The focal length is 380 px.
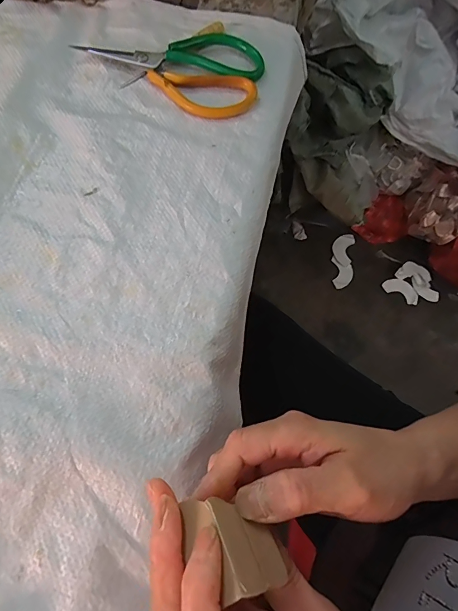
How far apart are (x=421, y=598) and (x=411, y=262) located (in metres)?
1.037

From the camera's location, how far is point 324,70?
30.31 inches

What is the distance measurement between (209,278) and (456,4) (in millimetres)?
944

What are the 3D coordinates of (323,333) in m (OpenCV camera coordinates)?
(0.268, 0.079, 1.075)

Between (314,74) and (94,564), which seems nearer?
(94,564)

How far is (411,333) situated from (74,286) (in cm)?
100.3

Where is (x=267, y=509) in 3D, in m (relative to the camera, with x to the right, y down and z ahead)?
(0.017, 0.093, 0.173)

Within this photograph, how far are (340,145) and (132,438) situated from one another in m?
0.866

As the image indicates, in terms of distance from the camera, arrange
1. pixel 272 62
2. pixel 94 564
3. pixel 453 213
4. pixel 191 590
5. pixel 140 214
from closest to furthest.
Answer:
pixel 191 590, pixel 94 564, pixel 140 214, pixel 272 62, pixel 453 213

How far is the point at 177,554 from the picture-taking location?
16.4 cm

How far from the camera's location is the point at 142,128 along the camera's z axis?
14.38 inches

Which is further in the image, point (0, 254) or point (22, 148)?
point (22, 148)

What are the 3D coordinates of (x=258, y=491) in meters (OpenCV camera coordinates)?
(0.014, 0.088, 0.178)

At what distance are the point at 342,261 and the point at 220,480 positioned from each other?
40.69 inches

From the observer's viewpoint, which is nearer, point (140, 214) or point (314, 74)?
point (140, 214)

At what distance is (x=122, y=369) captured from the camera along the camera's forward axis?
0.279 metres

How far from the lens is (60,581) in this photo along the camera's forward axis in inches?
8.96

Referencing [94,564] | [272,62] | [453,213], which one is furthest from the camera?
[453,213]

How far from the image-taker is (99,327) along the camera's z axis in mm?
291

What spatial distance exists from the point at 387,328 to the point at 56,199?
3.102ft

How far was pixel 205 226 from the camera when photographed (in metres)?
0.326

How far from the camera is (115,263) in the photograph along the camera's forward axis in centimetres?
31.2

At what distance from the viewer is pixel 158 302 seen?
30.2 centimetres
